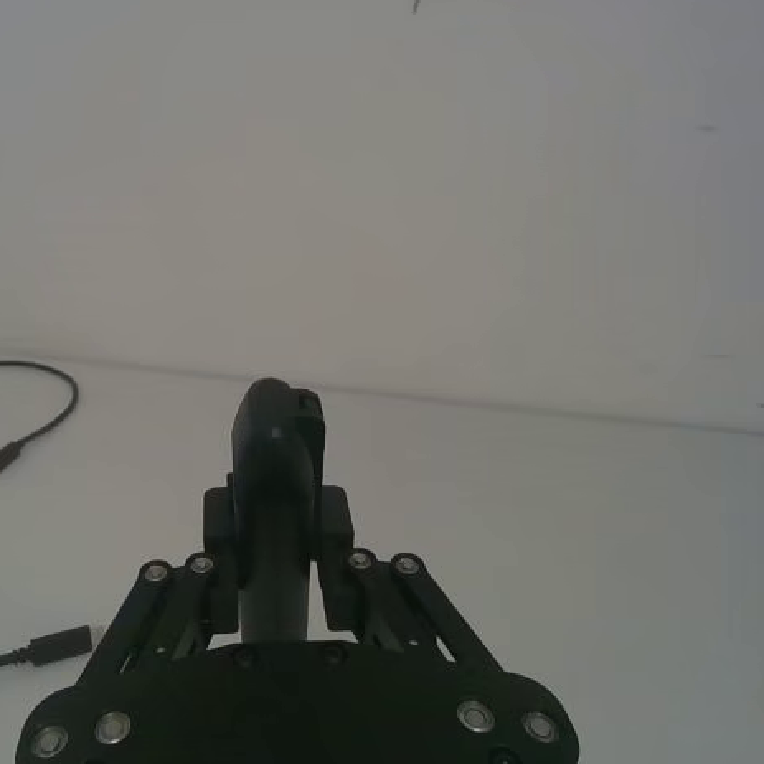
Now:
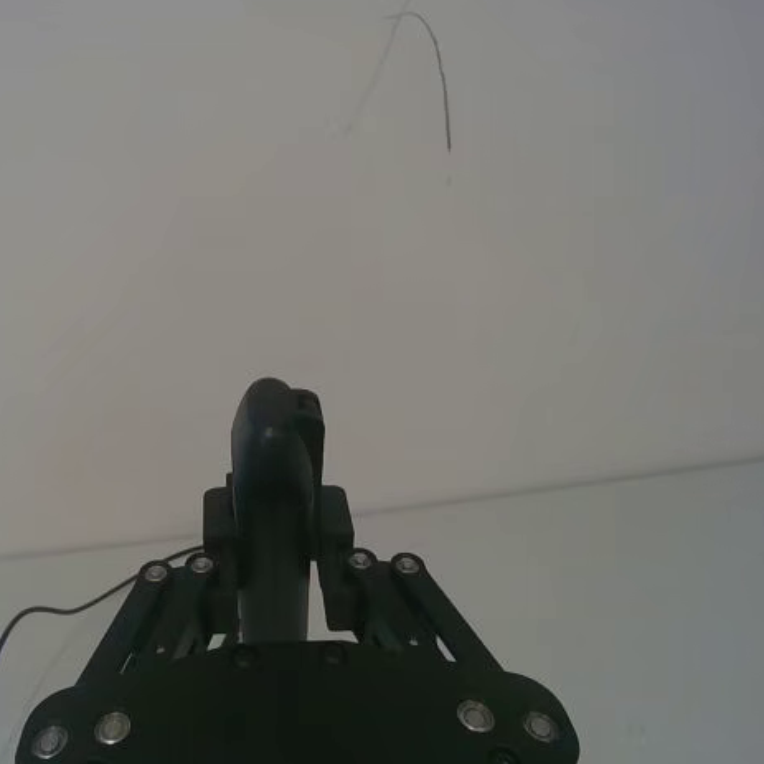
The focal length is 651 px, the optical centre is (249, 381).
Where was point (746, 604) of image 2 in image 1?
[526, 520]
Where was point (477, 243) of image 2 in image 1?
[408, 124]
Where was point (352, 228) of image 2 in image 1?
[291, 61]
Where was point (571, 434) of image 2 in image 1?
[424, 348]
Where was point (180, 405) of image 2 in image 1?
[46, 200]
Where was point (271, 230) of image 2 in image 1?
[205, 30]
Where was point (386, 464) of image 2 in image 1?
[244, 328]
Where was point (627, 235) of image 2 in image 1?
[544, 166]
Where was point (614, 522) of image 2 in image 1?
[437, 433]
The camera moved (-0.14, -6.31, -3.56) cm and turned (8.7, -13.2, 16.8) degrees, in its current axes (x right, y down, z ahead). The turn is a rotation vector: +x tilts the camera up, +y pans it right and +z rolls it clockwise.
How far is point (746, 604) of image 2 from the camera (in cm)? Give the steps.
Match in image 1: (526, 520)
Lens distortion: too large to triangulate
Estimated depth ≈ 44.4 cm
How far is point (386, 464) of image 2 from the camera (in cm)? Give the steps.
Match in image 1: (244, 328)
Lens distortion: small
Corrected for the turn = (244, 328) rotated by (-8.7, 13.2, -16.8) degrees = (393, 407)
Disparity in y = 407 - 464 = -57 px
Pixels from centre = 407 - 381 = 26 px
Depth = (focal length · move down - pixels from centre · move ahead) / disparity = (651 · (-6.31) - 26 · (-3.56)) / (-57) = (-4107.81 - (-92.56)) / (-57) = -4015.25 / (-57) = 70.4 cm
